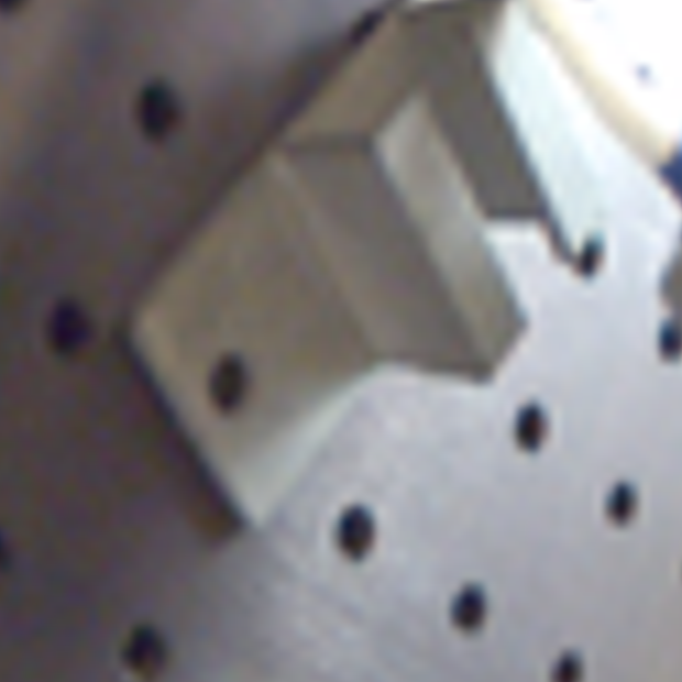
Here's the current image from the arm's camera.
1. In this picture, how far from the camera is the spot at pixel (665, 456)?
~20.2cm.
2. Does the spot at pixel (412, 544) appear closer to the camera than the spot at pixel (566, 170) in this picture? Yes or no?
No.
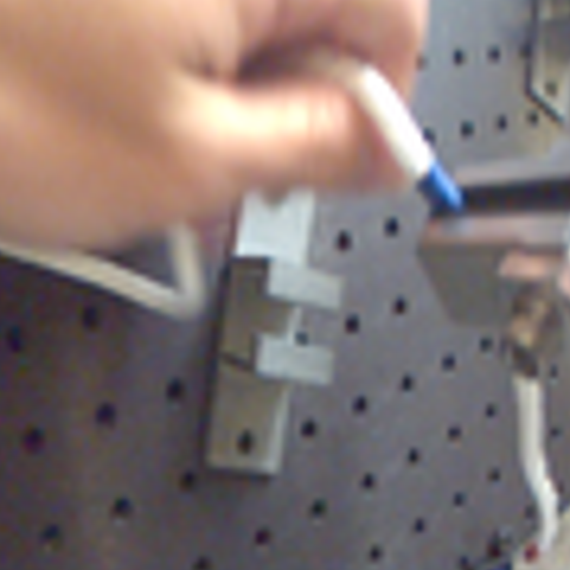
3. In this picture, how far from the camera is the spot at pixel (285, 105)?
~12.6cm.
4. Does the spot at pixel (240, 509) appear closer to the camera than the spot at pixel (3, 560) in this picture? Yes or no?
No.
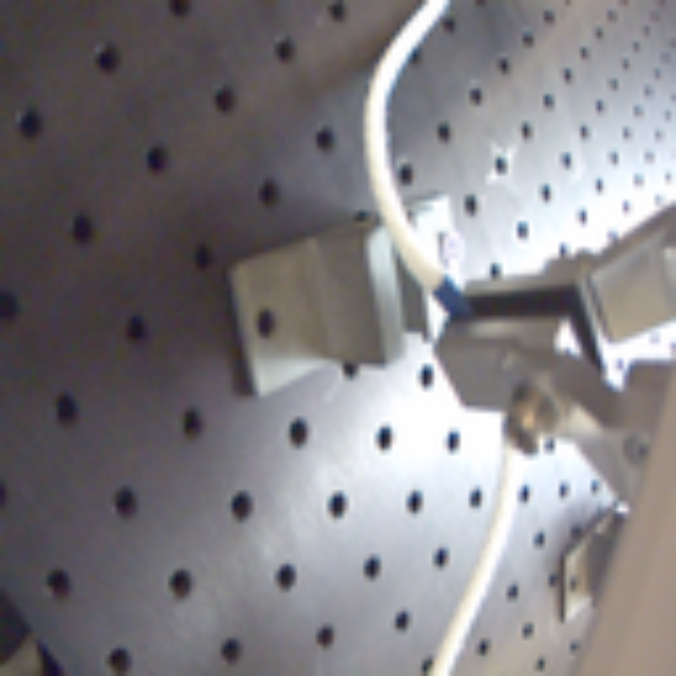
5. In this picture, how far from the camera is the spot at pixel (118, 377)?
~13.3cm.
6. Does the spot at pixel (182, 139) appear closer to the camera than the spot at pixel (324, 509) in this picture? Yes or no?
Yes.
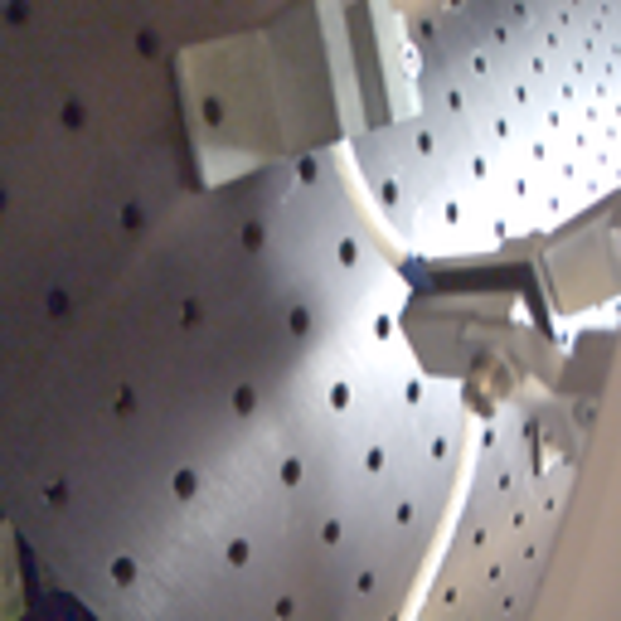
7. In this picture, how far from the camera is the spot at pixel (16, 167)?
~10.2cm.
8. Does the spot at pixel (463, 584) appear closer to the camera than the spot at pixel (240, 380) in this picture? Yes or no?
No.
